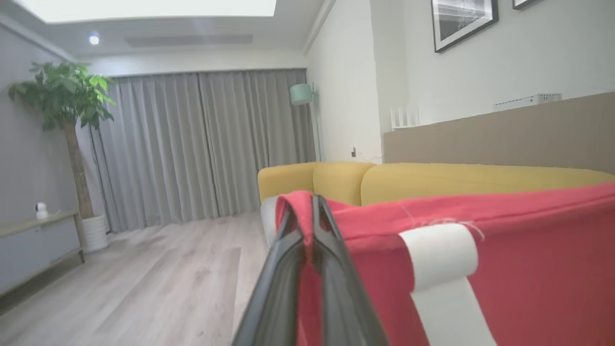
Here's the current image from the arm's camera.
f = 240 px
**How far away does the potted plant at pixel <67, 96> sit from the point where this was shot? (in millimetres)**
about 2130 millimetres

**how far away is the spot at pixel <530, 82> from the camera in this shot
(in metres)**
about 1.003 metres

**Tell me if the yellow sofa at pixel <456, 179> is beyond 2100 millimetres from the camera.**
nope

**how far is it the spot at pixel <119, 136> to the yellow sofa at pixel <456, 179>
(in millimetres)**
about 3764 millimetres

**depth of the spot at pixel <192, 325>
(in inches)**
about 45.6 inches

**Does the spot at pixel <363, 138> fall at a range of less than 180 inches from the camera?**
yep

